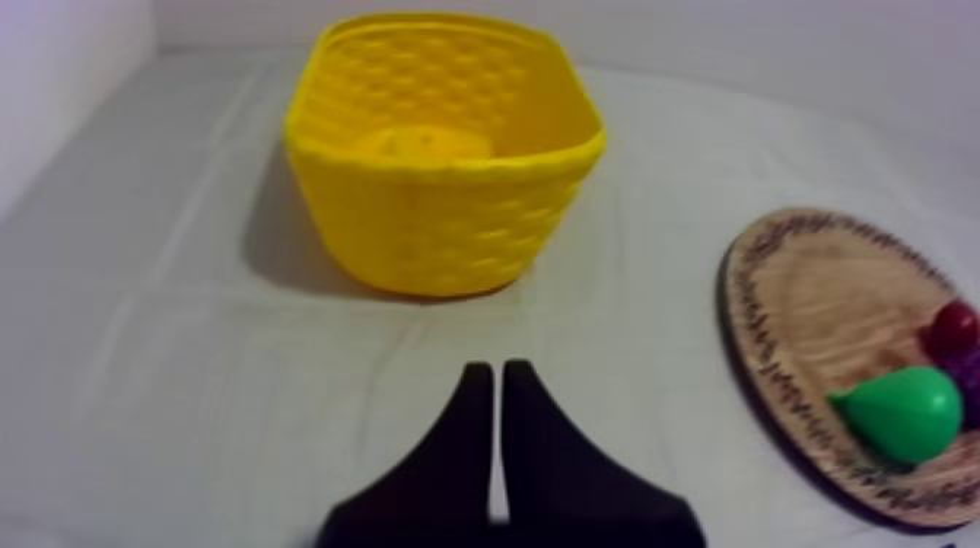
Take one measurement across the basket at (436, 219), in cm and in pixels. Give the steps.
Actual span ≈ 18.0 cm
Opposite edges: (288, 155), (601, 155)
Apparent span = 601 - 288 = 313 px
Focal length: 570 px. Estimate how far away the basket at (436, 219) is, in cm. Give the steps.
Depth = focal length * actual span / apparent span = 570 * 18.0 / 313 = 32.8 cm
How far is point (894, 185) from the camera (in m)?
0.588
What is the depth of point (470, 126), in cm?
50.2
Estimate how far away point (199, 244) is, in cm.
39.5
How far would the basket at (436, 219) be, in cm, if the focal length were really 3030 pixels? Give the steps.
Depth = focal length * actual span / apparent span = 3030 * 18.0 / 313 = 174.2 cm
